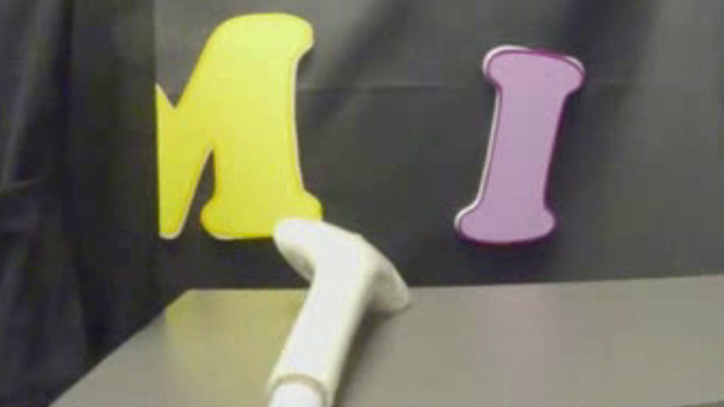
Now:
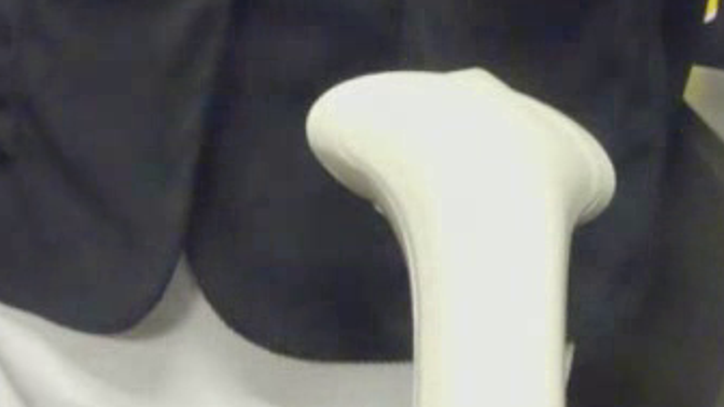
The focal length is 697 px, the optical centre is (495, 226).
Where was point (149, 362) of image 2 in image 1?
out of view
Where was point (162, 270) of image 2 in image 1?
out of view
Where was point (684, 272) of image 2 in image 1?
out of view
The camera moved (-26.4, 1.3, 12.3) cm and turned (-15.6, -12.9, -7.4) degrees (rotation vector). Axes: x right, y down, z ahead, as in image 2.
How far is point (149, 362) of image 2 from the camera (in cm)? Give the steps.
Match in image 1: out of view, so can't triangulate
Depth by eye ≈ 30.1 cm
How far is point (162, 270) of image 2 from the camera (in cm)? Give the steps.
Match in image 1: out of view, so can't triangulate
Depth by eye ≈ 27.5 cm
